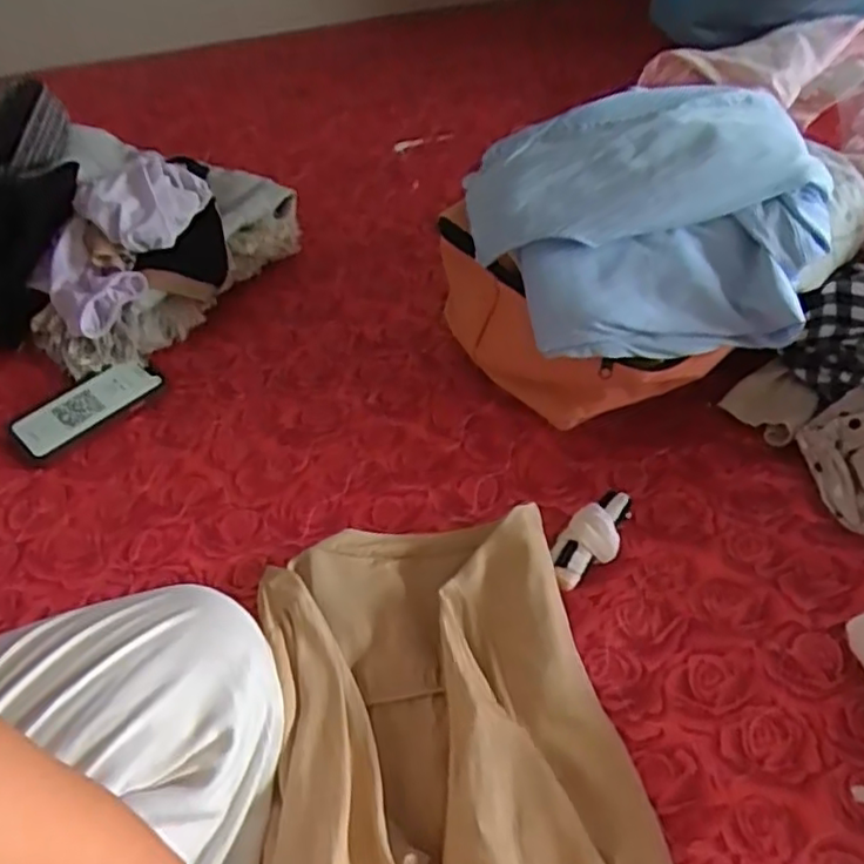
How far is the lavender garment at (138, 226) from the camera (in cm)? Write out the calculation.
Edge pixels: (184, 165), (68, 331)
Physical size ≈ 22.6 cm
Size in the image = √((184 - 68)² + (331 - 165)²) = 203 px
Focal length ≈ 750 px
Depth = focal length · physical size / size in the image = 750 · 22.6 / 203 = 83.5 cm
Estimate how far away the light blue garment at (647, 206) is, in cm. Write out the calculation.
Edge pixels: (468, 223), (830, 223)
Physical size ≈ 30.4 cm
Size in the image = 830 - 468 = 362 px
Depth = focal length · physical size / size in the image = 750 · 30.4 / 362 = 63.0 cm
